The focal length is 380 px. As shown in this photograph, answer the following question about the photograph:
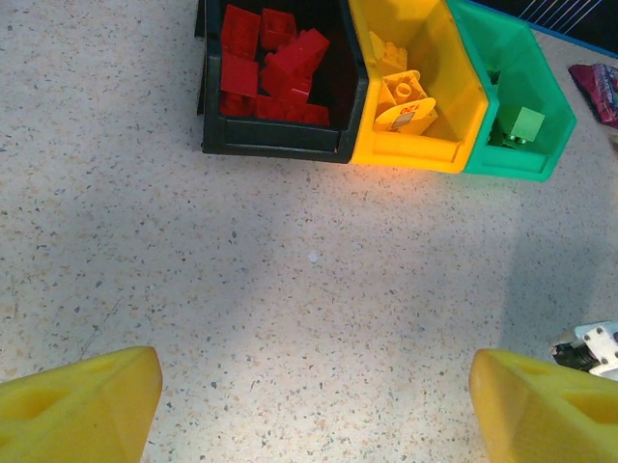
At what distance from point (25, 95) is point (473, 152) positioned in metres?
0.368

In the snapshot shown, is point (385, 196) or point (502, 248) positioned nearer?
point (385, 196)

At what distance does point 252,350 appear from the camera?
10.00 inches

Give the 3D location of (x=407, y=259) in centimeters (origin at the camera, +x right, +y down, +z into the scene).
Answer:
(8.7, 2.6, 33.1)

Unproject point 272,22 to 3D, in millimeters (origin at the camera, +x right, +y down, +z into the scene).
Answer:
(-35, -199, 357)

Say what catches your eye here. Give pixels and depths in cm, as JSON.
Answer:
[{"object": "green brick", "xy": [526, 124], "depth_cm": 38.3}]

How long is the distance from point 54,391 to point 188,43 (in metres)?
0.343

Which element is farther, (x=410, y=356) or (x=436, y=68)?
(x=436, y=68)

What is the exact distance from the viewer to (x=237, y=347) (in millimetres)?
251

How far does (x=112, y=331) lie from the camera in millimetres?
229

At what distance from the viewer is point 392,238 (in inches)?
13.17

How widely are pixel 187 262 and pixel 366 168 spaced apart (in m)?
0.187

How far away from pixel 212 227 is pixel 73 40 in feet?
0.632

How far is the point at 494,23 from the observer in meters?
0.412

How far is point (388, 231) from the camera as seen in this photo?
336 millimetres

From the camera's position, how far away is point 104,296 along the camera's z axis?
0.235m

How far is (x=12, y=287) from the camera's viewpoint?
21.9 centimetres

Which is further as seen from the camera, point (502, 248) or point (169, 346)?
point (502, 248)
